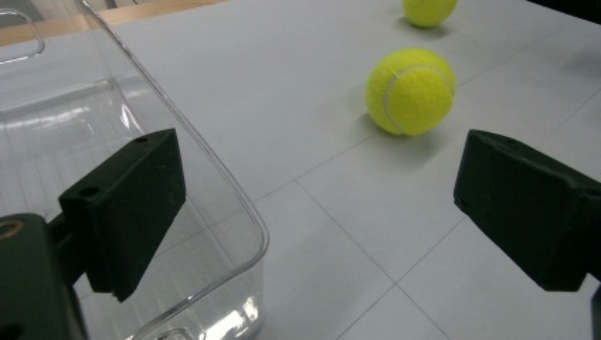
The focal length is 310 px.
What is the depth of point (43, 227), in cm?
5.9
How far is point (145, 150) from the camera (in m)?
0.079
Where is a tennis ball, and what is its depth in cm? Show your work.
Location: (410, 91)
Opposite edges: (366, 92), (454, 92)
Apparent span = 454 - 366 = 88 px
Physical span ≈ 6.2 cm
Depth = focal length · physical span / apparent span = 310 · 6.2 / 88 = 21.8 cm
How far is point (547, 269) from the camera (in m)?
0.067
